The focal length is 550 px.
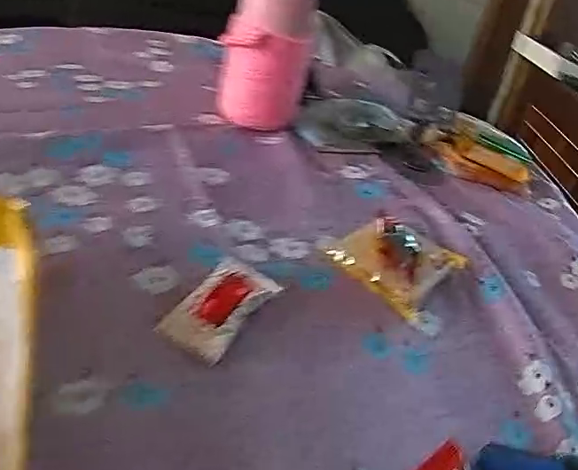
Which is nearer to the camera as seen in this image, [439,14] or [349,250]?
[349,250]

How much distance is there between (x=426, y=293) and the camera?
372 mm

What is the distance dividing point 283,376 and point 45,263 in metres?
0.153

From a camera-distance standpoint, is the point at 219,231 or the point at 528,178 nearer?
the point at 219,231

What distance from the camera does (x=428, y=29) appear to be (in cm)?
180.6

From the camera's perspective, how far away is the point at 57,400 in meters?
0.228

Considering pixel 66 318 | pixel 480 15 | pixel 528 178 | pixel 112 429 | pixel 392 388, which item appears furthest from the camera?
pixel 480 15

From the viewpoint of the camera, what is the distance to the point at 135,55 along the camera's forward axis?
62.8 centimetres

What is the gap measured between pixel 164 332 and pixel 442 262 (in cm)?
22.1

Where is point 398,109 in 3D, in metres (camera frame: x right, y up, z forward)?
(0.132, 0.148, 0.623)

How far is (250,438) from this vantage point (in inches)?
9.76

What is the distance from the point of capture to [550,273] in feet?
1.603

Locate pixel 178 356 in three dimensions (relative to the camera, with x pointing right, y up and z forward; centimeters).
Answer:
(-5.7, -6.3, 27.5)

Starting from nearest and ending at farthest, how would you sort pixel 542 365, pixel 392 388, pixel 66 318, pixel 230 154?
1. pixel 66 318
2. pixel 392 388
3. pixel 542 365
4. pixel 230 154

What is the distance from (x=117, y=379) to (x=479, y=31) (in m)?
1.814

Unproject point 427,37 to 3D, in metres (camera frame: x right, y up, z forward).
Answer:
(0.515, 0.701, 1.814)

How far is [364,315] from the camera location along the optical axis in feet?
1.157

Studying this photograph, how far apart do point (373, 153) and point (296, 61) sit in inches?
5.13

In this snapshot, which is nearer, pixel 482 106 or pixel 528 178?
pixel 528 178

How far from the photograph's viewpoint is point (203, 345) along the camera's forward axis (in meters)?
0.281

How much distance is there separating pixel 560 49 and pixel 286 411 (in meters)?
1.522

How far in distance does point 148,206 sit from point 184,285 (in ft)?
0.268

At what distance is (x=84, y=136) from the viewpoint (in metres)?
0.407
